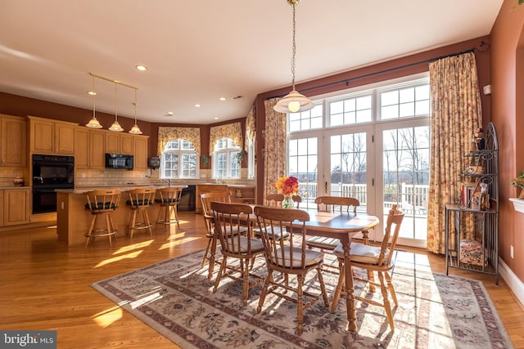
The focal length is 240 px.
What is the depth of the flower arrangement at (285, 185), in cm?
252.3
